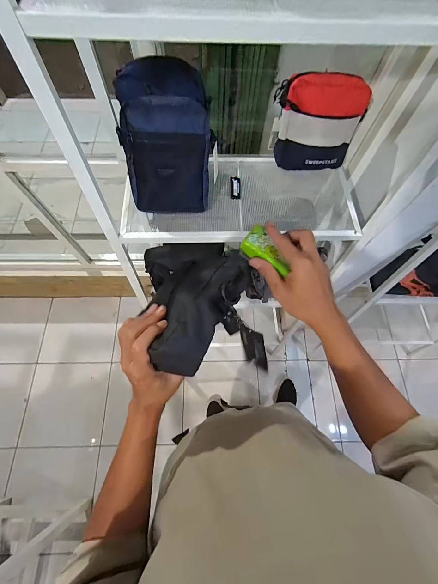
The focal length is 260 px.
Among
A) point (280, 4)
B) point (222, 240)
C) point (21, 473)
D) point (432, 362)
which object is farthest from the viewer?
point (432, 362)

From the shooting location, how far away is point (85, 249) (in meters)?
1.25

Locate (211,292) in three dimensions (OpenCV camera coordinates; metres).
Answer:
(-0.010, 0.001, 0.334)

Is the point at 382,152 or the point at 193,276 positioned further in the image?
the point at 382,152

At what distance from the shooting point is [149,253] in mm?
729

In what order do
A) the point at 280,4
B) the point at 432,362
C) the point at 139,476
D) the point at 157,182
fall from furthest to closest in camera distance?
1. the point at 432,362
2. the point at 157,182
3. the point at 139,476
4. the point at 280,4

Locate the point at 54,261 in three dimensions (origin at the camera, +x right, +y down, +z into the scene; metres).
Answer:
(-0.829, -0.152, 1.312)

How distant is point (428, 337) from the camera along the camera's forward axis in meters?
1.36

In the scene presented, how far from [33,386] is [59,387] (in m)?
0.13

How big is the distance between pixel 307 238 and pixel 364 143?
1.619 feet

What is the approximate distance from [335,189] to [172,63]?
1.784 feet

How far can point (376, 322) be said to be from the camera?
5.209 feet

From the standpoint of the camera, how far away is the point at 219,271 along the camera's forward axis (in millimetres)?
351

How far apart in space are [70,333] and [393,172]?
1.59 metres

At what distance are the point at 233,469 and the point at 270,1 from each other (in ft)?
1.72

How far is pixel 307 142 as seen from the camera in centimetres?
58.8

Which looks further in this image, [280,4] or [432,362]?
[432,362]

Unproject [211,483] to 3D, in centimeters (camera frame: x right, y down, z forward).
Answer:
(-0.8, 20.2, 27.5)

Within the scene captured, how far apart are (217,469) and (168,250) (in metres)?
0.54

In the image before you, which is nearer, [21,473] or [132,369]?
[132,369]

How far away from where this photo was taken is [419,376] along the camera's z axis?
5.409ft

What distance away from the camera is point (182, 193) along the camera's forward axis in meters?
0.54

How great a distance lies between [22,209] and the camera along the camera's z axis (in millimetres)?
1938
